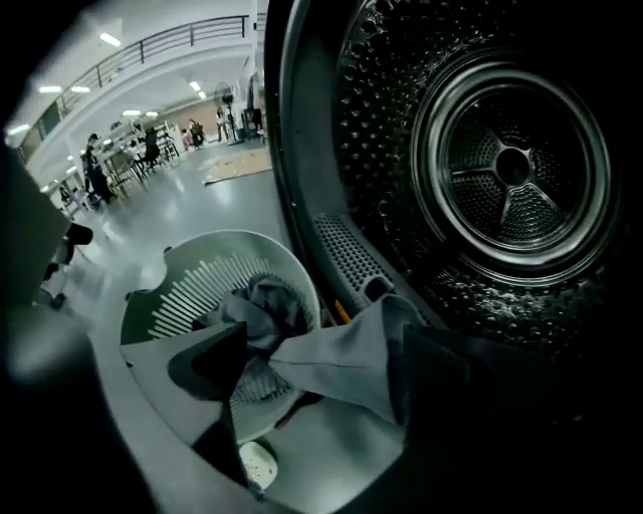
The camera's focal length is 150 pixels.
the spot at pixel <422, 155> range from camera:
35 centimetres
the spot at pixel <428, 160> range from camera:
35 centimetres
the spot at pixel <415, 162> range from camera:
38 centimetres
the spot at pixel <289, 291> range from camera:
31 centimetres
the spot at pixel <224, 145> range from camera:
268 centimetres
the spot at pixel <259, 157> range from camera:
160 centimetres
